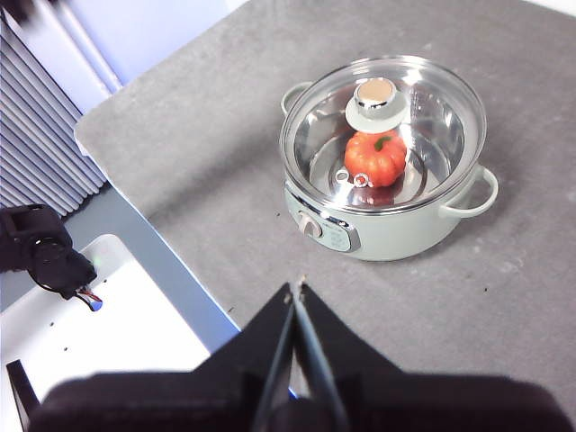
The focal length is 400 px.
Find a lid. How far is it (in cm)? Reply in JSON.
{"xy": [381, 125], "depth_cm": 45.2}
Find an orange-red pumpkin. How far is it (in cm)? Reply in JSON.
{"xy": [375, 158], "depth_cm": 50.9}
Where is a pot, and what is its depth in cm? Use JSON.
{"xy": [386, 226], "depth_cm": 44.8}
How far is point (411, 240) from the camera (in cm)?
47.9
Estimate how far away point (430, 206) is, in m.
0.43
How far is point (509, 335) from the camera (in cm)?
47.0
